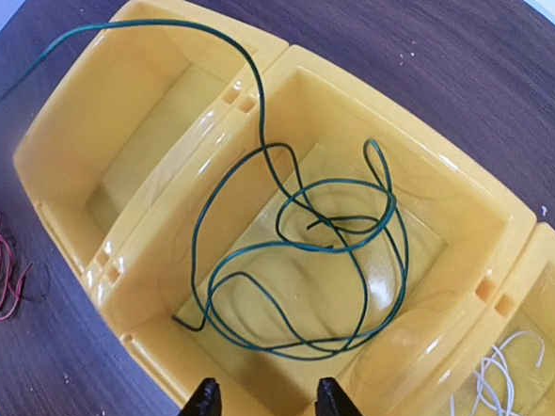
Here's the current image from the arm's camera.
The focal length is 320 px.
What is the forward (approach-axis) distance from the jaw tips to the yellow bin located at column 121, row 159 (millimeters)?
Approx. 165 mm.
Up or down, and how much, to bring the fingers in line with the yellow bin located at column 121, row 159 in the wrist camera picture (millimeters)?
Up 41 mm.
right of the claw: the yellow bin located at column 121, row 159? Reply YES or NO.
NO.
